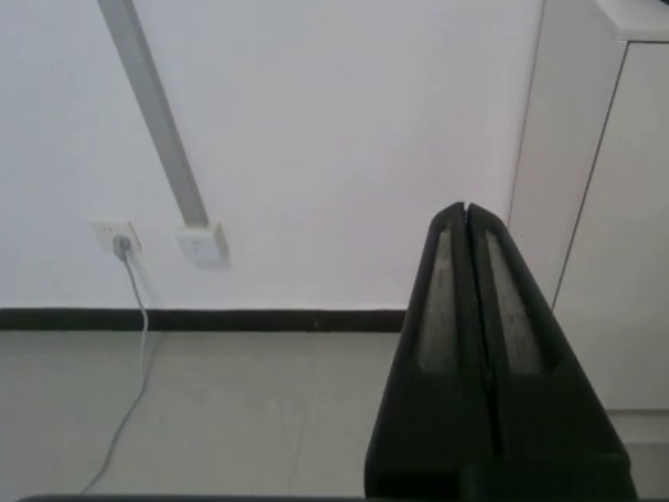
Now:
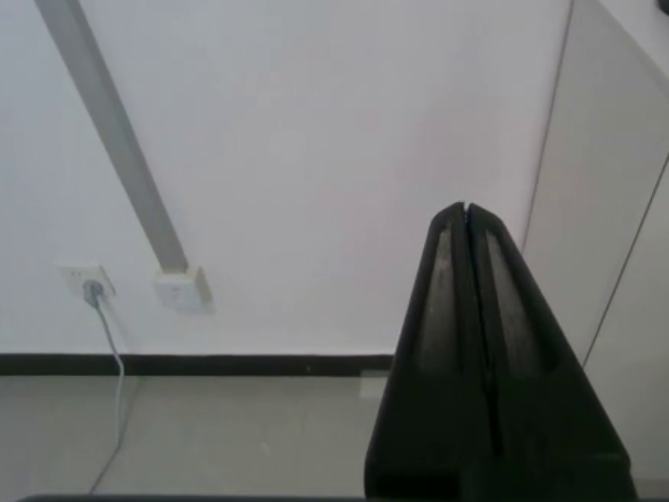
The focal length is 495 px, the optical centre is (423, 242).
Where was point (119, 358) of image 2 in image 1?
[145, 312]
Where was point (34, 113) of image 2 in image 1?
[79, 76]
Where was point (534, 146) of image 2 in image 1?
[519, 107]
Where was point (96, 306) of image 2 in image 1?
[124, 260]
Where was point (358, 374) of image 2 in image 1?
[362, 330]
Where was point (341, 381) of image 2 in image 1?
[346, 334]
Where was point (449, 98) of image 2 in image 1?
[443, 62]
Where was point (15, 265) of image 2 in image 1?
[53, 221]
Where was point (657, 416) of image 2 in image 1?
[627, 339]
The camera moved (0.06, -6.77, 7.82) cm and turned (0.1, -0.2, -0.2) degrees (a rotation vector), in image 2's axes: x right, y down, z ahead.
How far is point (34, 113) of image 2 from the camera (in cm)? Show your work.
Same point in image 1: (79, 76)
Lens distortion: small
Without the rotation = (79, 76) rotated by (-0.1, 0.2, 0.2) degrees = (82, 76)
Disparity in x = 82 − 34 = 48 px
Pixels from centre = 82 − 423 = -341 px
Depth = (focal length × move right − pixels from centre × move ahead) / disparity = (495 × 0.06 − (-341) × 7.82) / 48 = (29.7 − (-2666.62)) / 48 = 2696.32 / 48 = 56.2 cm
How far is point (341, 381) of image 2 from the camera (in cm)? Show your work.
Same point in image 1: (346, 334)
Lens distortion: small
Without the rotation = (346, 334) rotated by (-0.1, 0.2, 0.2) degrees = (347, 335)
Disparity in y = 335 − 381 = -46 px
Pixels from centre = 335 − 242 = 93 px
Depth = (focal length × move down − pixels from centre × move ahead) / disparity = (495 × (-6.77) − 93 × 7.82) / (-46) = (-3351.15 − 727.26) / (-46) = -4078.41 / (-46) = 88.7 cm
